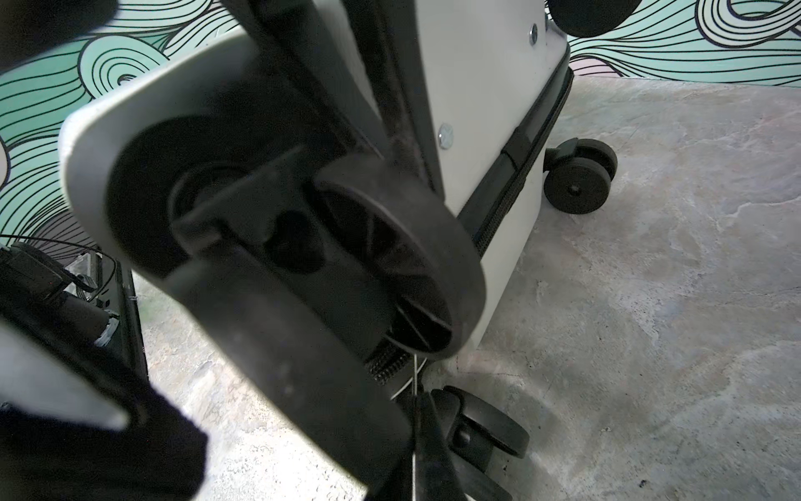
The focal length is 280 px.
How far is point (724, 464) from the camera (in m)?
0.161
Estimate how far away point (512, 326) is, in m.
0.237
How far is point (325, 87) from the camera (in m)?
0.074
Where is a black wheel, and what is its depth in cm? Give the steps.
Location: (577, 186)
Edges: (568, 213), (586, 158)
Apparent size = √((586 − 568)² + (213 − 158)²) = 58 px
Real size ≈ 5.3 cm
Distance from the camera = focal length × real size / apparent size = 280 × 5.3 / 58 = 25.6 cm
